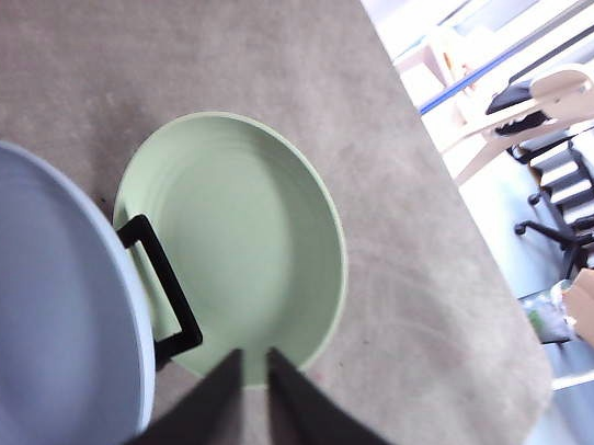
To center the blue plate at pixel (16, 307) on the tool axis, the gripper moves 14.1 cm left and 5.7 cm down.
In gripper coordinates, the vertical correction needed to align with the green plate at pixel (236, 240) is 4.1 cm down.
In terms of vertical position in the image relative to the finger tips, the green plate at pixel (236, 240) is further up.
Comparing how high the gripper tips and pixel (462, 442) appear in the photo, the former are higher.
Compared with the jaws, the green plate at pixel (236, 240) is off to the left.
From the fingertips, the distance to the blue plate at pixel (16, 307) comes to 21.6 cm.
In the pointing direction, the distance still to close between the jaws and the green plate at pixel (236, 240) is 23.6 cm.
